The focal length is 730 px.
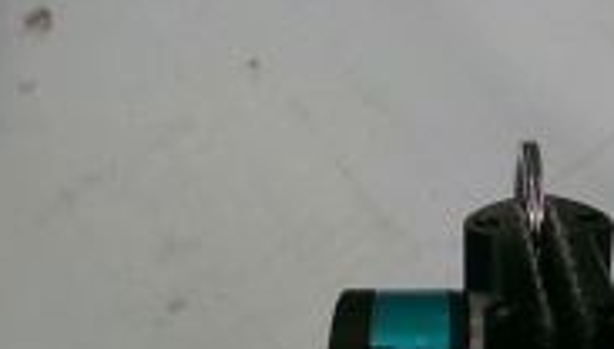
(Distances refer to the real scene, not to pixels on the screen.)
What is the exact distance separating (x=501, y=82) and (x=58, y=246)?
23.5cm

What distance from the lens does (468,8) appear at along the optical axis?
0.40 metres

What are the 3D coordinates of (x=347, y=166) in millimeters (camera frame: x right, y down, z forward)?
(21, -4, 364)

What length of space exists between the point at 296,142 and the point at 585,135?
0.14 m

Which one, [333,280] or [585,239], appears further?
[333,280]

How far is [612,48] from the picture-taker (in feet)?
1.16

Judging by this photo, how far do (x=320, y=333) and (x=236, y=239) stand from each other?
0.222 feet

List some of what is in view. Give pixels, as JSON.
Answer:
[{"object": "thin metal ring", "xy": [525, 179]}]

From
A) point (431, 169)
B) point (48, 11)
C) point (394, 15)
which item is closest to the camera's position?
point (431, 169)

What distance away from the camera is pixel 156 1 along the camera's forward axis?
0.48 m

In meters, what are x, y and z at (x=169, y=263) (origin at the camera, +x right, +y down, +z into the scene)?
(-0.063, 0.043, 0.363)

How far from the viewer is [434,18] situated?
1.319 feet

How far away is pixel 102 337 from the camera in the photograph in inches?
13.84

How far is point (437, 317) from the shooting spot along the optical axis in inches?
3.38

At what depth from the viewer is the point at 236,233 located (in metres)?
0.36

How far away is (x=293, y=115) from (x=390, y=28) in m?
0.07

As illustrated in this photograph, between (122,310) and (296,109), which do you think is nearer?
(122,310)

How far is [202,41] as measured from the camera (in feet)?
1.46
